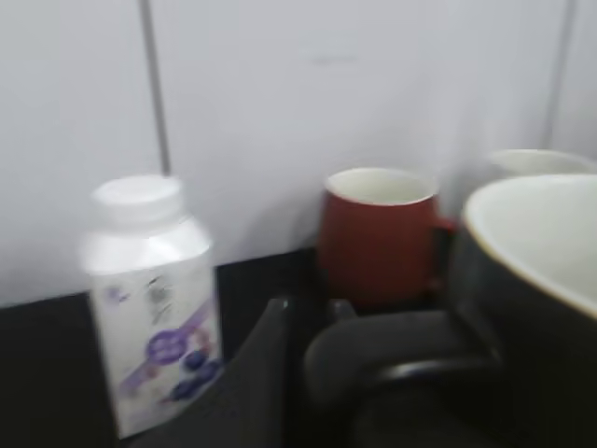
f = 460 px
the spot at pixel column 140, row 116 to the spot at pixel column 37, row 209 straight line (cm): 9.3
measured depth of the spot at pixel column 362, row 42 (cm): 36.9
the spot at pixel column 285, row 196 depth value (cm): 38.5
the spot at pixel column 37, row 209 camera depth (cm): 31.1
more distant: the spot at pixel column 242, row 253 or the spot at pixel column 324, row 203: spot at pixel column 242, row 253
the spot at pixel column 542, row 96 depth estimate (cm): 46.8
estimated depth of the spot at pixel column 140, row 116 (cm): 31.8
